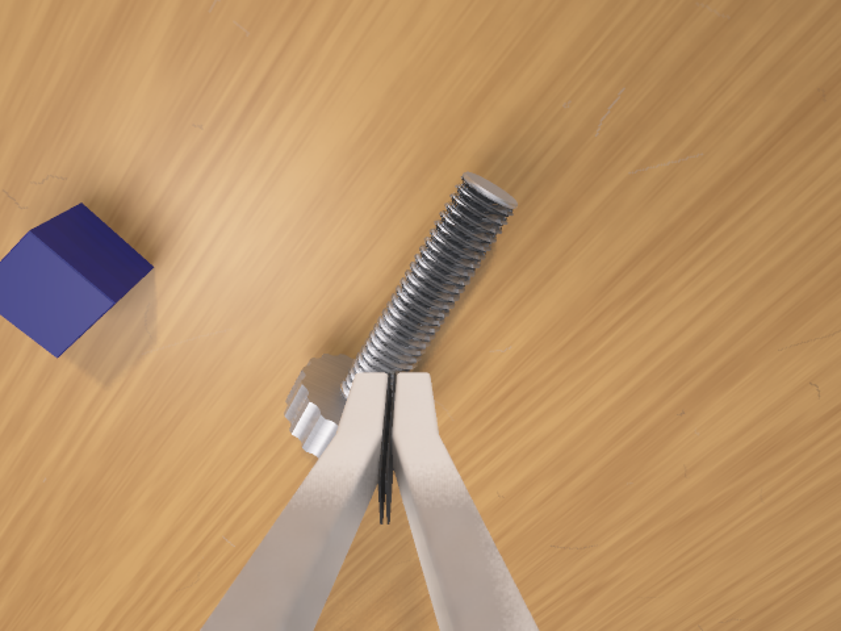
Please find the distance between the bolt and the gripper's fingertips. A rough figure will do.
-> 3 centimeters
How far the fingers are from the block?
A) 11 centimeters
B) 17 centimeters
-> A) 11 centimeters
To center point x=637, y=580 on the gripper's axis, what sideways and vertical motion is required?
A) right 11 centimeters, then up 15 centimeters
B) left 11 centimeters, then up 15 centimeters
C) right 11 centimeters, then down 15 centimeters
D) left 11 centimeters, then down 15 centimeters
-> C) right 11 centimeters, then down 15 centimeters
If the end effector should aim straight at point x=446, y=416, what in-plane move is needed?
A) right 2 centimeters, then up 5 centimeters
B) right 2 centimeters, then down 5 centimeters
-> B) right 2 centimeters, then down 5 centimeters
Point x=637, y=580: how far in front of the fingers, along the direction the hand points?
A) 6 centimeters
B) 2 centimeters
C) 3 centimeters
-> A) 6 centimeters
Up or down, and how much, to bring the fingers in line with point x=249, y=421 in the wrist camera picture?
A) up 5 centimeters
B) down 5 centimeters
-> B) down 5 centimeters
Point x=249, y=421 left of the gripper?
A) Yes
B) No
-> A) Yes
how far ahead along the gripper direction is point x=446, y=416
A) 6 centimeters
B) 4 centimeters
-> A) 6 centimeters
